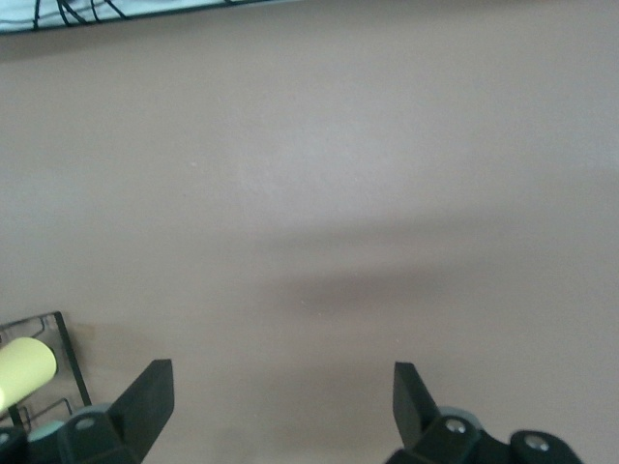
which nearer the yellow cup at column 24, row 368 vs pixel column 43, row 182 = The yellow cup at column 24, row 368
pixel column 71, row 308 depth estimate = 589mm
pixel column 593, row 84 camera distance = 501mm
pixel column 257, row 91 observed depth = 531mm
point-to-point distance the yellow cup at column 24, row 368–pixel column 252, row 193 = 381mm
